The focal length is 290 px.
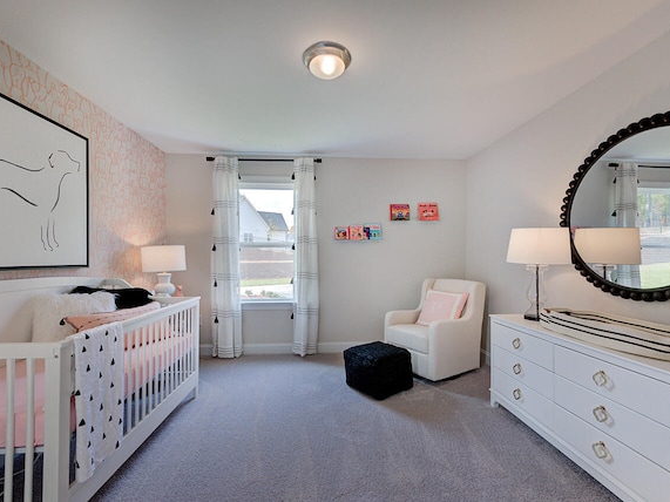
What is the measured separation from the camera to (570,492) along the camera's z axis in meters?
1.40

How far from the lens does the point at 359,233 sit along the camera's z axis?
3358 millimetres

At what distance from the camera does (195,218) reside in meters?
3.25

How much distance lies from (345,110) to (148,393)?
2.38 m

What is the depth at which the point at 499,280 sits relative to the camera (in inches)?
112

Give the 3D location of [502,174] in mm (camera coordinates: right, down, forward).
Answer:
(1607, -739, 2798)

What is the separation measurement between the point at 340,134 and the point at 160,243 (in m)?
2.23

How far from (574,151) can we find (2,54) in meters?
3.50

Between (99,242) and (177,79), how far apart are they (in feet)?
4.57

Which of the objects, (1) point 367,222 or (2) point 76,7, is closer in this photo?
(2) point 76,7

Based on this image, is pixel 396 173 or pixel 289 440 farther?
pixel 396 173

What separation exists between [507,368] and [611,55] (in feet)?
6.53

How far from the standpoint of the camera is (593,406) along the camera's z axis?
4.72 ft

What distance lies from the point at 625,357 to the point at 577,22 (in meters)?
1.56

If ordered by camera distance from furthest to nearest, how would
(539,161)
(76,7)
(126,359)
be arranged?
(539,161), (126,359), (76,7)

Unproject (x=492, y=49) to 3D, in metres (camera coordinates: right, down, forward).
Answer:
(0.85, -1.09, 1.58)

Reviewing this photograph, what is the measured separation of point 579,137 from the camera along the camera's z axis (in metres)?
2.00

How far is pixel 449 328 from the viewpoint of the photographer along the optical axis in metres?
2.59

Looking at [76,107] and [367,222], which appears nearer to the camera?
[76,107]

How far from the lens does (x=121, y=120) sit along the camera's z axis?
7.95 feet

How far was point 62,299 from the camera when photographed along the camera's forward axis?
1.73 m

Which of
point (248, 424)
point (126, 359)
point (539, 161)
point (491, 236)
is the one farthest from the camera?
point (491, 236)

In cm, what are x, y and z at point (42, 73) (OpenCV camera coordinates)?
(-179, -109, 175)
